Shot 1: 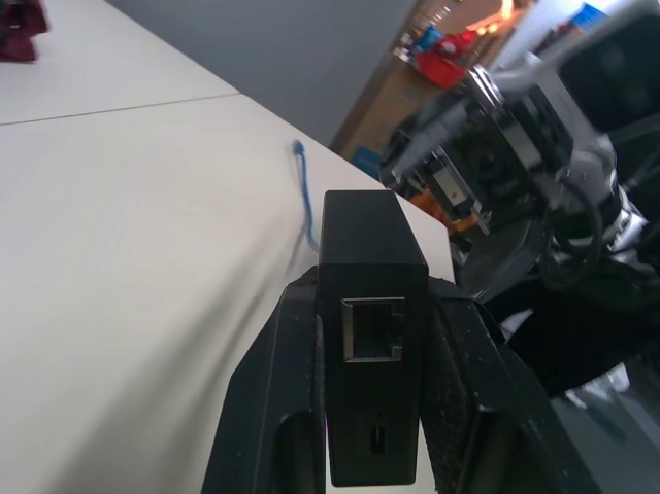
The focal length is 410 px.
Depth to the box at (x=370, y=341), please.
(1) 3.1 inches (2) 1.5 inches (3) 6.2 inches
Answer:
1
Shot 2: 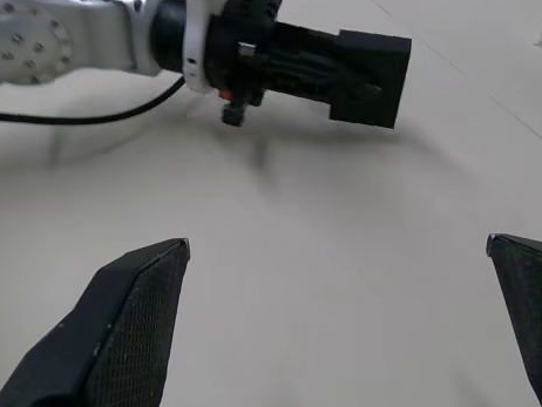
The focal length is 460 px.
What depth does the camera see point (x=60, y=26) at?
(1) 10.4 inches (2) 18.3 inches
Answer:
1
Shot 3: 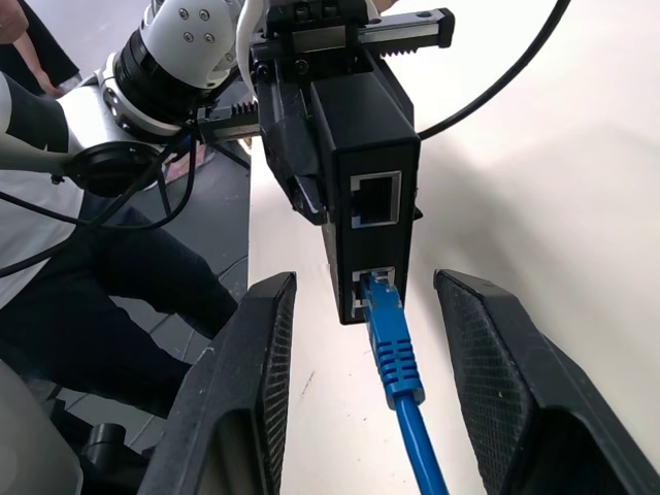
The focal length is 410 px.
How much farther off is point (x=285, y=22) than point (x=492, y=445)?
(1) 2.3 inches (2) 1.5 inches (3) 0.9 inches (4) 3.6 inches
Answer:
1
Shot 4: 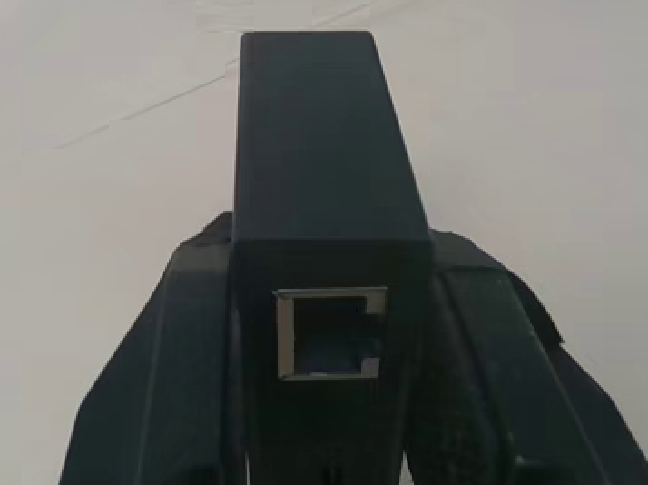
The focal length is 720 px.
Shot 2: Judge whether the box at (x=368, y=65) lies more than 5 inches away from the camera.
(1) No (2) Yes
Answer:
2
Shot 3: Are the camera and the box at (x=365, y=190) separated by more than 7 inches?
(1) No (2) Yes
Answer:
1
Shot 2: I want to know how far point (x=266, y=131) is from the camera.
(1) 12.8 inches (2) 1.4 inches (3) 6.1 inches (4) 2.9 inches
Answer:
1
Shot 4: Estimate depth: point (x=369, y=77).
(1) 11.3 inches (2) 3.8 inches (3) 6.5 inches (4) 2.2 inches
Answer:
2
